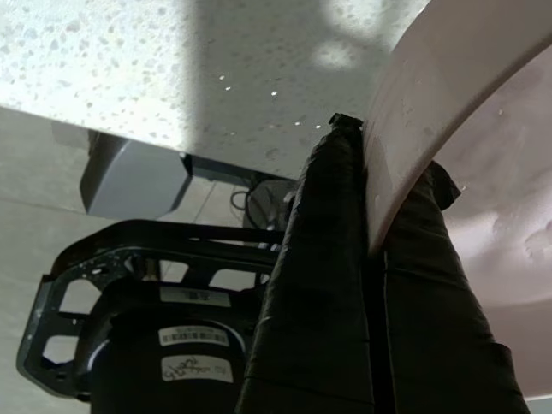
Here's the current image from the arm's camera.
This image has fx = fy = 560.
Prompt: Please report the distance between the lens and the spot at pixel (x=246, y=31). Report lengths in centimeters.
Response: 23.5 cm

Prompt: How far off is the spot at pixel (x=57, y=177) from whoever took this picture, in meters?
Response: 1.428 m

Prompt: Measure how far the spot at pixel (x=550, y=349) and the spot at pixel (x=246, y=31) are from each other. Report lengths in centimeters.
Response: 16.9 cm

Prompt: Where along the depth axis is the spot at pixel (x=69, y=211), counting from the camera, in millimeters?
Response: 1510 mm

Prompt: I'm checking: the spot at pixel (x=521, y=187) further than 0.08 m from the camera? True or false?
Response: True

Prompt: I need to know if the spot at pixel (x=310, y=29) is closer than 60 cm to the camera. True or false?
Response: True

